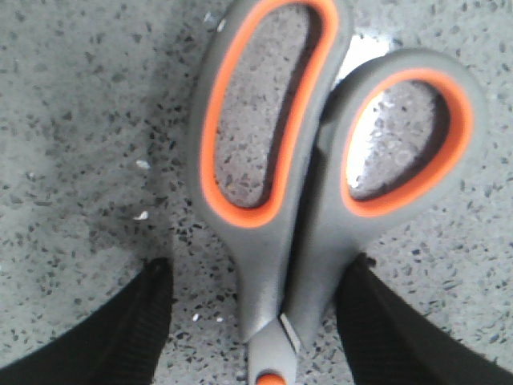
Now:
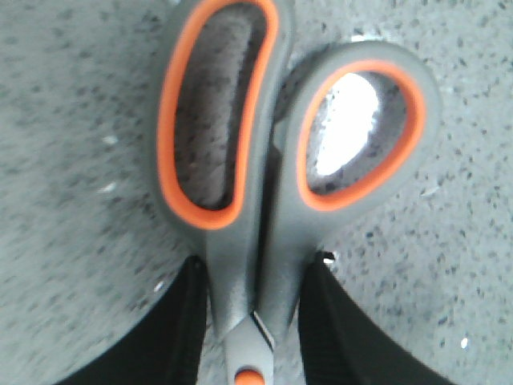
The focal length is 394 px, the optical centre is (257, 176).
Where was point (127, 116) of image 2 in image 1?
[160, 138]
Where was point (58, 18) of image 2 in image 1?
[88, 41]
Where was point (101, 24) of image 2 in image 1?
[132, 46]
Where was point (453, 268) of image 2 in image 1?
[504, 282]
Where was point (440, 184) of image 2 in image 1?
[487, 196]
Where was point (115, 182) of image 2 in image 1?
[149, 206]
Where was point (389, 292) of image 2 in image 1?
[437, 310]
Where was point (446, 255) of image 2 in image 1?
[495, 268]
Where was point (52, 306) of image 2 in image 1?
hidden
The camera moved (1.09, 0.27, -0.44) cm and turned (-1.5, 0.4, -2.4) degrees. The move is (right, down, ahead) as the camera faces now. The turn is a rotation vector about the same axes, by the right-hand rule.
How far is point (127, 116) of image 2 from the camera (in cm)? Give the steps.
Same point in image 1: (160, 138)
Lens distortion: small
With the camera's turn undone = (160, 138) rotated by (1.5, -0.4, 2.4) degrees = (159, 123)
Disparity in x = 159 - 127 = 32 px
Pixels from centre = 159 - 257 = -98 px
Depth = (focal length * move right - pixels from centre * move ahead) / disparity = (394 * 1.09 - (-98) * (-0.44)) / 32 = (429.46 - 43.12) / 32 = 386.34 / 32 = 12.1 cm
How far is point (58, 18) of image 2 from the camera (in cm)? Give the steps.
Same point in image 1: (88, 41)
Lens distortion: small
With the camera's turn undone = (88, 41) rotated by (1.5, -0.4, 2.4) degrees = (89, 22)
Disparity in x = 89 - 58 = 31 px
Pixels from centre = 89 - 257 = -168 px
Depth = (focal length * move right - pixels from centre * move ahead) / disparity = (394 * 1.09 - (-168) * (-0.44)) / 31 = (429.46 - 73.92) / 31 = 355.54 / 31 = 11.5 cm
